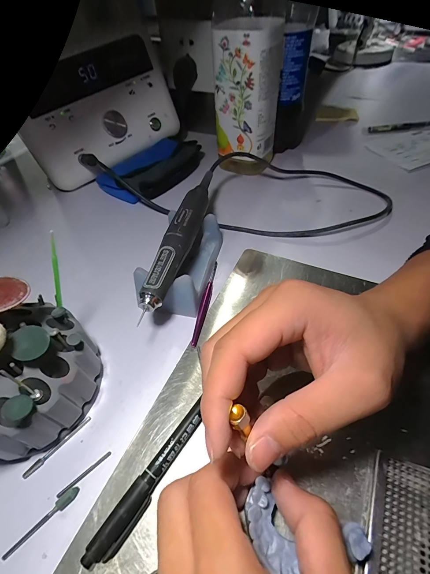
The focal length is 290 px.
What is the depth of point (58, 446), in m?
0.197
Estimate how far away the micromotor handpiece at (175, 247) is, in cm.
27.3
